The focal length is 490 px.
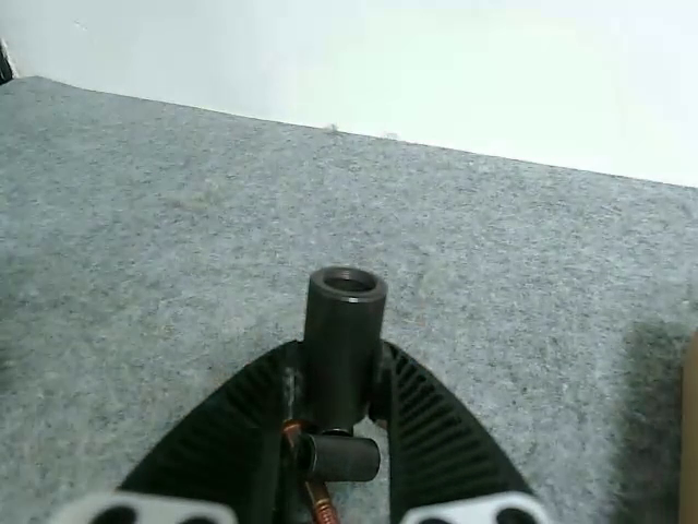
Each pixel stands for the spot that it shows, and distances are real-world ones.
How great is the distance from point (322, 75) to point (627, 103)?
26.5 cm

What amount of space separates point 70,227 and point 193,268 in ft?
0.38

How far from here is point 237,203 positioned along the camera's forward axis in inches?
15.37

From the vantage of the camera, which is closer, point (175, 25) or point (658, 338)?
point (658, 338)

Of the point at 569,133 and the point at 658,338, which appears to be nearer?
the point at 658,338

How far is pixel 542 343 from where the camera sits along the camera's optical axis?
0.27m

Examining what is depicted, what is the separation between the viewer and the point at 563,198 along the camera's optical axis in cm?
39.0

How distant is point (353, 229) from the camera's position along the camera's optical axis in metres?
0.36

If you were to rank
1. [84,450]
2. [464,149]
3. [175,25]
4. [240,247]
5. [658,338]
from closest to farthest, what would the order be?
[84,450], [658,338], [240,247], [464,149], [175,25]

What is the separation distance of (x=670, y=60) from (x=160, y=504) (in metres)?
0.43

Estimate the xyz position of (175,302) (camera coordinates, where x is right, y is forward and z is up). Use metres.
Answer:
(-0.114, 0.300, -0.025)

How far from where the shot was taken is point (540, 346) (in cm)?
27.0

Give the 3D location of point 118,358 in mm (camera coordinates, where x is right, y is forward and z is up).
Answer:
(-131, 266, -52)

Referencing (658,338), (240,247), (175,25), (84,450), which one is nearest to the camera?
(84,450)

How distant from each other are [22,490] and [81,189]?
273mm

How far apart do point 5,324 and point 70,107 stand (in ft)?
1.20

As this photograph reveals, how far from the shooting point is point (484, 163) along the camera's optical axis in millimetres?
439

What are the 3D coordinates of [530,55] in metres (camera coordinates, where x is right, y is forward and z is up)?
(0.134, 0.393, 0.165)

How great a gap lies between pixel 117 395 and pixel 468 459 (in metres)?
0.21

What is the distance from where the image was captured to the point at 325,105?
0.49 meters

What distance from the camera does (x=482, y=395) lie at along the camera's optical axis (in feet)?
0.80

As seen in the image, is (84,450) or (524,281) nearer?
(84,450)

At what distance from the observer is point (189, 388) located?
251 millimetres
